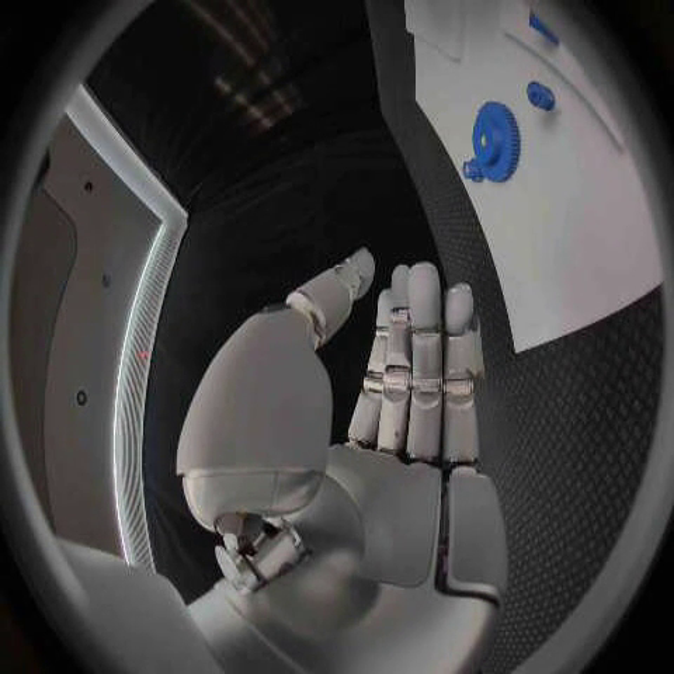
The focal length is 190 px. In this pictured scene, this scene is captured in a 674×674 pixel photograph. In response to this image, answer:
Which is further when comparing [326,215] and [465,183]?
[326,215]

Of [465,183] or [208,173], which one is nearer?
[465,183]

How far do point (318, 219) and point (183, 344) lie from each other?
1.187 m

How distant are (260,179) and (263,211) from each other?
29.0cm

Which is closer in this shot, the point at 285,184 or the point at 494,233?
the point at 494,233

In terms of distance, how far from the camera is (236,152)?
99.4 cm

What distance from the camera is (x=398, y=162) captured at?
1.097 meters

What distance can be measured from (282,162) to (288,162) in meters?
0.051

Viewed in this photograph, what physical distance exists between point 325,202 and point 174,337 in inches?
53.29

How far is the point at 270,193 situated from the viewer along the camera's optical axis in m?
1.190

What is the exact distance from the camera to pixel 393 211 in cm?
106.2

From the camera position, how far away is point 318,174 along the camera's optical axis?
1.162m

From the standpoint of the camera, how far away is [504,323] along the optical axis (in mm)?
172

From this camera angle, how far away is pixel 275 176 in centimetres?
120.3

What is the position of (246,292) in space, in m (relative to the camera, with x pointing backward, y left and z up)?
(-1.103, 0.586, 0.232)

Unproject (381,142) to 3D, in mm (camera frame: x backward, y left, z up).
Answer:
(-1147, -321, 1209)

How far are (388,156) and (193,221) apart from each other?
166.4 centimetres

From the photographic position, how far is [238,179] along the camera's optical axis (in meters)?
1.207

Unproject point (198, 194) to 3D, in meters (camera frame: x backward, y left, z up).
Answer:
(-1.144, 1.166, 0.957)

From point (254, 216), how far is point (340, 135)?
0.834 metres

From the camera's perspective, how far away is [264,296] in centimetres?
108.2
